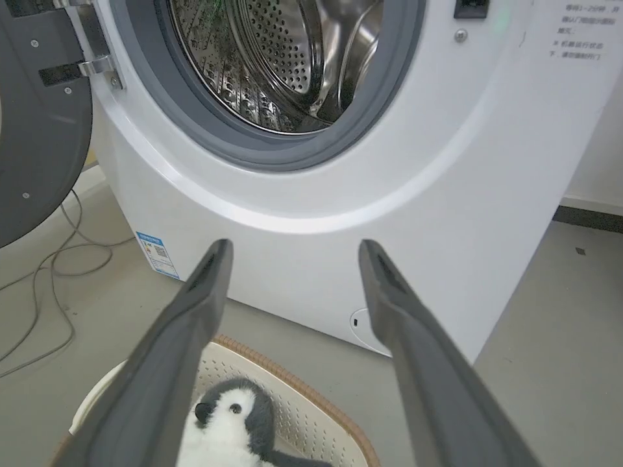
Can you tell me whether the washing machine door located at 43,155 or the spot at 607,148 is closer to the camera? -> the washing machine door located at 43,155
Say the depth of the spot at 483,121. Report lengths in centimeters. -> 25.6 cm
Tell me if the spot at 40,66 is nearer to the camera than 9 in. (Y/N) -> N
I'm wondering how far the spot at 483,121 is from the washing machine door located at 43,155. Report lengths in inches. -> 19.2 in
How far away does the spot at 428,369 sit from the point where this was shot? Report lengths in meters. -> 0.068 m
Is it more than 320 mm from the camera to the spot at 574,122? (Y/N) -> N
